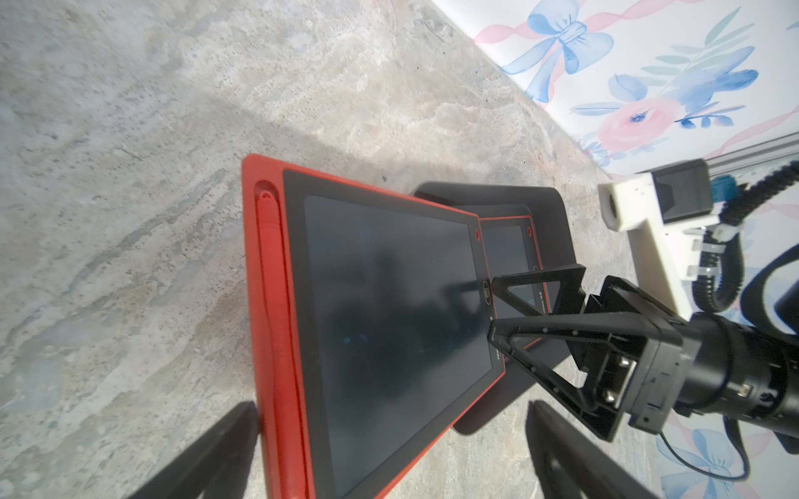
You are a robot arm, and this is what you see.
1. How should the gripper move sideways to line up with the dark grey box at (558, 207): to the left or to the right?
Right
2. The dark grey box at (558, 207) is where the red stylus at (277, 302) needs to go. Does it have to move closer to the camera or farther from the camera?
Farther
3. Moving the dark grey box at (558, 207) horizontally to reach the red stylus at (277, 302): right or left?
Left
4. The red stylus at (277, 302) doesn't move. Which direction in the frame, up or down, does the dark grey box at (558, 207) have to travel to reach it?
Down
